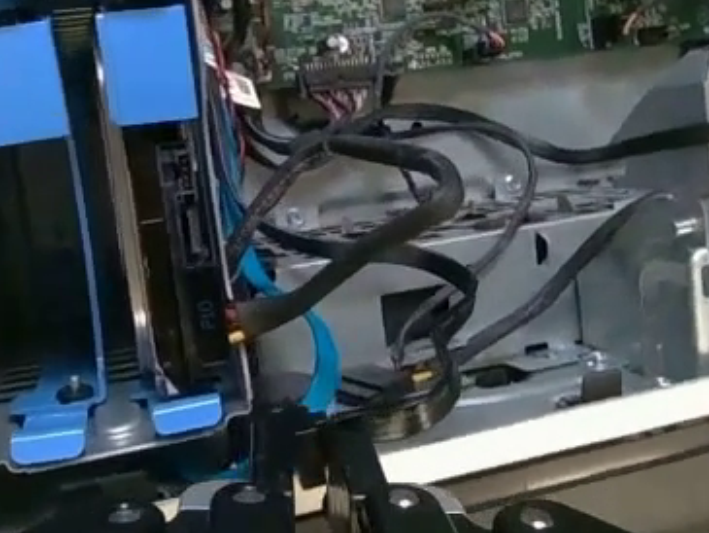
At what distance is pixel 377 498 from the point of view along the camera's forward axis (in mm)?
114

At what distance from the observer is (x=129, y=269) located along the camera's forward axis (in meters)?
0.184

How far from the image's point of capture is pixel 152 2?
0.565 feet

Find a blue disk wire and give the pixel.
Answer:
(325,362)

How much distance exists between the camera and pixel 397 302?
26.3cm

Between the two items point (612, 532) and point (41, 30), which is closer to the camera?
point (612, 532)

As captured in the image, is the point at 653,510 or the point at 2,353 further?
the point at 2,353

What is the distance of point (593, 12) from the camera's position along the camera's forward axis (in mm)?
368

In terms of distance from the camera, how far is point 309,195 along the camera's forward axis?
34.2cm

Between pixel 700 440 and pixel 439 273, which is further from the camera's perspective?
pixel 439 273

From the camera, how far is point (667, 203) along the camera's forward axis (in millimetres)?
231

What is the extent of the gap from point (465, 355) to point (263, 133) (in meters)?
0.126

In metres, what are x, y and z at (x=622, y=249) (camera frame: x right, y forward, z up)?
(0.084, 0.257, 0.006)

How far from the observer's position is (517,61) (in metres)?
0.360

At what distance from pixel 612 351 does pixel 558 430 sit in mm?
74

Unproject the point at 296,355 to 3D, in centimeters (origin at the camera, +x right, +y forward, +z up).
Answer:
(-1.9, 24.9, -2.8)

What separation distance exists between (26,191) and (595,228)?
8.55 inches

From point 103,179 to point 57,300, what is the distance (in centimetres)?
13.0
